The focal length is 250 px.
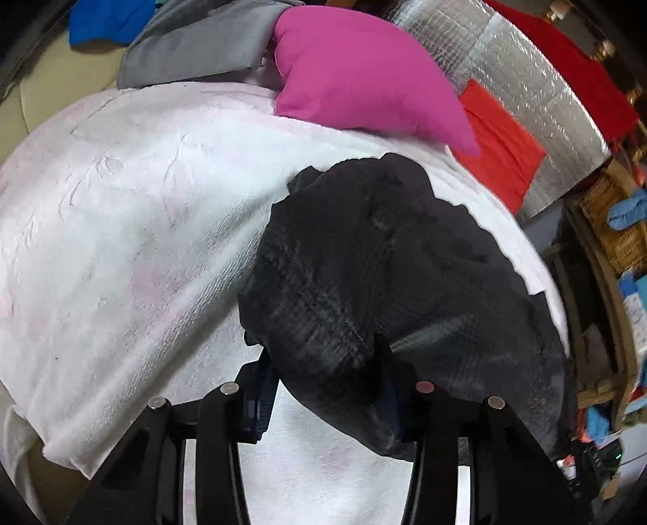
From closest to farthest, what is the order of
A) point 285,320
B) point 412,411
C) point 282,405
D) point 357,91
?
point 412,411
point 285,320
point 282,405
point 357,91

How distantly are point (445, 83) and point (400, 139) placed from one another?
16.7 centimetres

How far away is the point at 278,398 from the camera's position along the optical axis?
145mm

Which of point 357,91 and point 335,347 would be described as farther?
point 357,91

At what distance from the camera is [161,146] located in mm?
193

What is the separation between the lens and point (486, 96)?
1.869 feet

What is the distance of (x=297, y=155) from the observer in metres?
0.258

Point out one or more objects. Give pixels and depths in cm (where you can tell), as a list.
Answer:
- crinkled silver sheet (525, 93)
- white bedspread (134, 225): 15.0 cm
- pink pillow (359, 72): 29.6 cm
- white blanket (121, 242): 14.0 cm

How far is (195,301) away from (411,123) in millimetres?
406

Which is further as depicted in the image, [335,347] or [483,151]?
[483,151]

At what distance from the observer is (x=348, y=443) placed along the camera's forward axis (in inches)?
5.76

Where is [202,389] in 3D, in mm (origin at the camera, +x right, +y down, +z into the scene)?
(-72, 69, 127)

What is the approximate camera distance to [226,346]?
147mm

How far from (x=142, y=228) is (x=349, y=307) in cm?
16.3

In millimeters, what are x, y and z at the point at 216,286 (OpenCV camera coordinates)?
(-72, 7, 159)

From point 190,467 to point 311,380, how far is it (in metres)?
0.101

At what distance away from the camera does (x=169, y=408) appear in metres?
0.064

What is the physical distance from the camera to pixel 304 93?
0.277 meters
